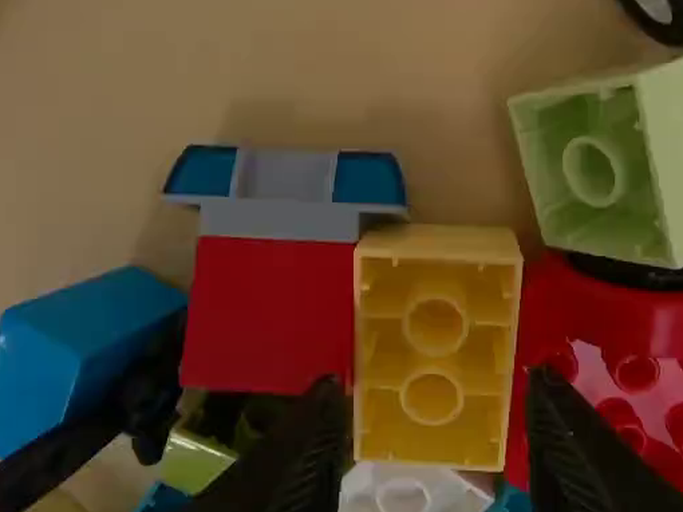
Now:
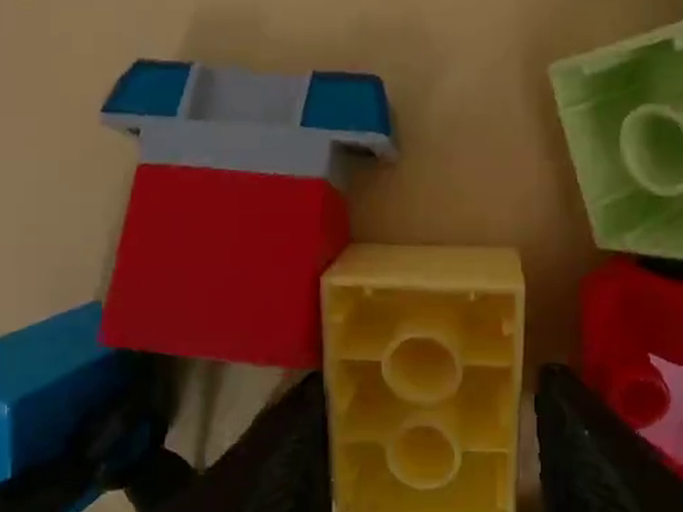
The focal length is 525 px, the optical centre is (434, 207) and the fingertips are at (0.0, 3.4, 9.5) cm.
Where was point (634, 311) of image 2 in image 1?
[565, 297]
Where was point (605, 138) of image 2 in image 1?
[551, 157]
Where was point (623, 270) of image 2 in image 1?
[557, 266]
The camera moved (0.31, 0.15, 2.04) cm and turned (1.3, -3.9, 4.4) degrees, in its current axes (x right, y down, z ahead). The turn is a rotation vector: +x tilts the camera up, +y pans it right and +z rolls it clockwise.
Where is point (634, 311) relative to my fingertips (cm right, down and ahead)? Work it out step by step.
Match in image 1: (565, 297)
Lens distortion: small
With the camera's turn undone = (565, 297) rotated by (-1.3, 3.9, -4.4) degrees = (611, 299)
Disparity in x = 611 - 634 = -23 px
Pixels from centre = 611 - 434 = 177 px
Depth = (focal length * move right - pixels from centre * move ahead) / disparity = (525 * 0.31 - 177 * 2.04) / (-23) = (162.75 - 361.08) / (-23) = -198.33 / (-23) = 8.6 cm
Right of the camera = (x - centre x) * depth / focal length = (634 - 434) * 8.6 / 525 = 3.3 cm
Down from the camera = (y - centre y) * depth / focal length = (311 - 207) * 8.6 / 525 = 1.7 cm
Offset = (right, down, depth) - fingertips = (3.3, 1.7, 8.6) - (0.0, 3.4, 9.5) = (3.3, -1.7, -0.9) cm
Would the fingertips close on that exact spot? no
